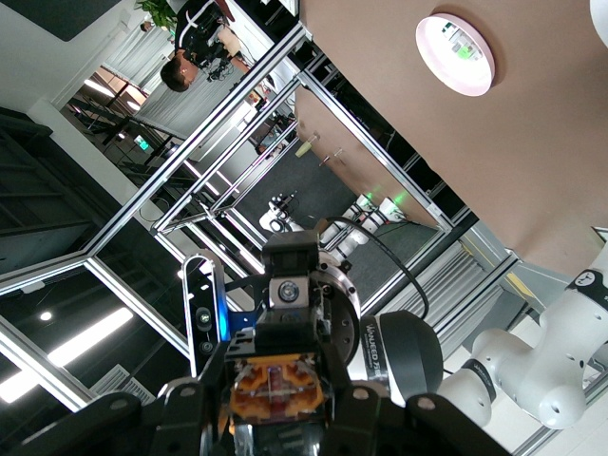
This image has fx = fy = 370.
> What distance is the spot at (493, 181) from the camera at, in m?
1.053
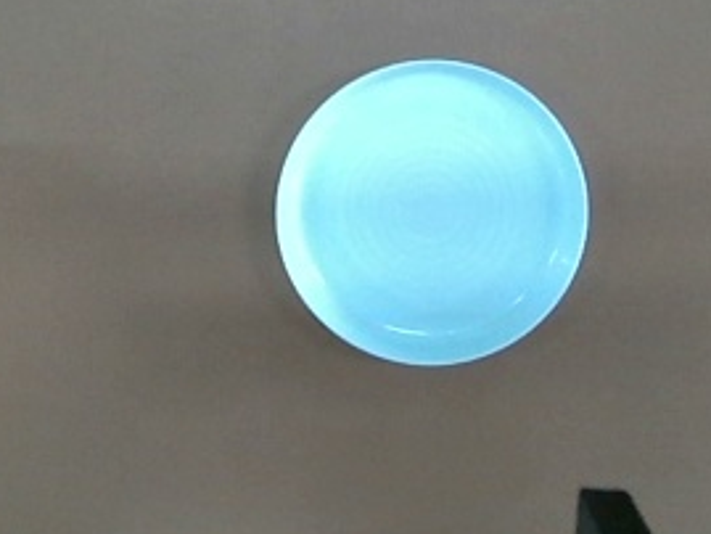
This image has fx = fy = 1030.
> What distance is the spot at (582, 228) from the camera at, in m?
0.609
